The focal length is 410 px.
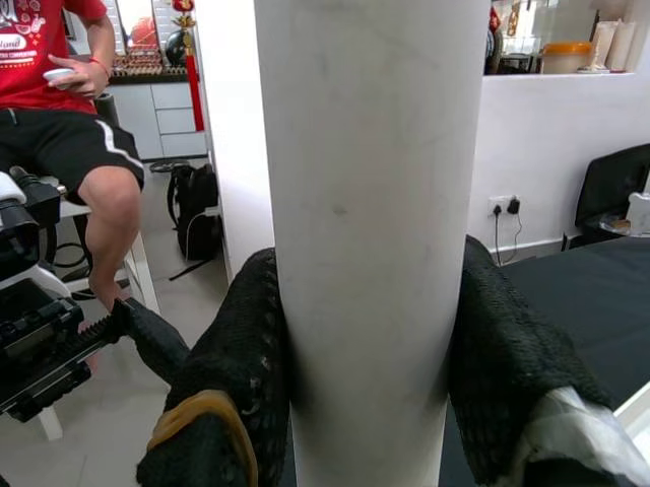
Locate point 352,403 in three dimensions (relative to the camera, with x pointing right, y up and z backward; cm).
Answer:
(0.5, -2.9, -7.0)

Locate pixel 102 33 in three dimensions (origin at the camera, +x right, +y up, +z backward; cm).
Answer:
(-57.7, 52.1, -105.3)

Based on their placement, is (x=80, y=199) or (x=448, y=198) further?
(x=80, y=199)

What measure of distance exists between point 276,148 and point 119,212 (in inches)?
38.99

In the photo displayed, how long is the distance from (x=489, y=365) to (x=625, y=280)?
0.512 m

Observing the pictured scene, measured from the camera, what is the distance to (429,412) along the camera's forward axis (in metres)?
0.075

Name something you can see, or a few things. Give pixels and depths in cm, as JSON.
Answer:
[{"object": "person", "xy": [71, 121], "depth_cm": 98.0}]

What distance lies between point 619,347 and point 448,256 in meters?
0.407

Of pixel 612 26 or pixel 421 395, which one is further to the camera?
pixel 612 26

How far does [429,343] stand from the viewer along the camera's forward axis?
6.7 cm

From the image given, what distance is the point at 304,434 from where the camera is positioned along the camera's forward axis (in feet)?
0.265

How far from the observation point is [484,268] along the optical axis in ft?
0.249

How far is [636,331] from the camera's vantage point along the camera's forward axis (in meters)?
0.389

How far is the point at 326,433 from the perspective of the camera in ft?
0.250

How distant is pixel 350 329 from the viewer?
0.063m

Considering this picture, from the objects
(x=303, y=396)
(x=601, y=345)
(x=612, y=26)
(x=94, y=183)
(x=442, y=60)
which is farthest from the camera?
(x=612, y=26)

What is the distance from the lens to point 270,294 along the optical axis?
0.237ft
